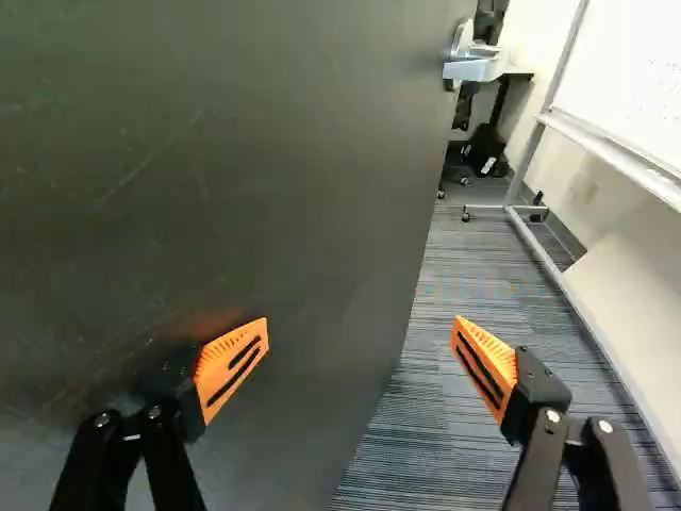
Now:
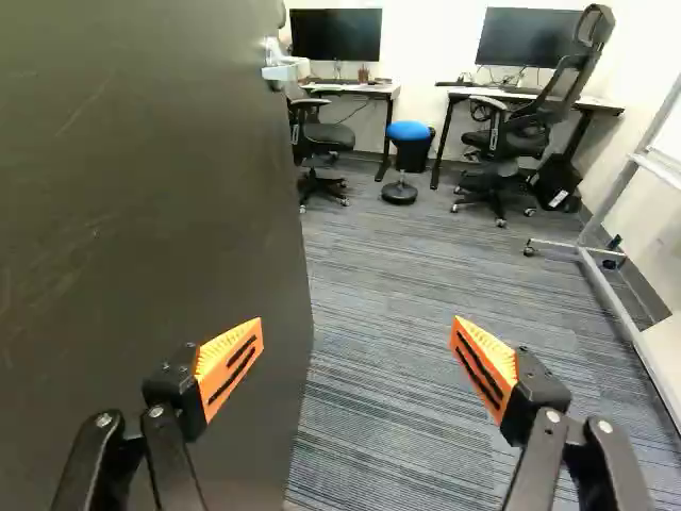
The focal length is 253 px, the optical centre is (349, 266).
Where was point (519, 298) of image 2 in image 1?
[460, 260]
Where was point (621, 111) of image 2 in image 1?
[532, 75]
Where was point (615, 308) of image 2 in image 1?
[540, 255]
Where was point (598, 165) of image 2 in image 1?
[518, 129]
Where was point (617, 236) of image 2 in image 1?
[540, 192]
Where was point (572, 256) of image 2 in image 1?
[502, 215]
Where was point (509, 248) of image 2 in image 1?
[448, 217]
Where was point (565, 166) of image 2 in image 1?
[492, 134]
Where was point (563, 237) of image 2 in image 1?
[493, 200]
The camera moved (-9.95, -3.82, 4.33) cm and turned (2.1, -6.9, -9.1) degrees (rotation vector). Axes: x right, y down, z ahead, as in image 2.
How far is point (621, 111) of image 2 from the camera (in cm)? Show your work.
Match in image 1: (532, 75)
Lens distortion: too large to triangulate
Depth by eye ≈ 172.8 cm
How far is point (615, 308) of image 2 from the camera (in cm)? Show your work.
Match in image 1: (540, 255)
Lens distortion: too large to triangulate
Depth by eye ≈ 119.1 cm
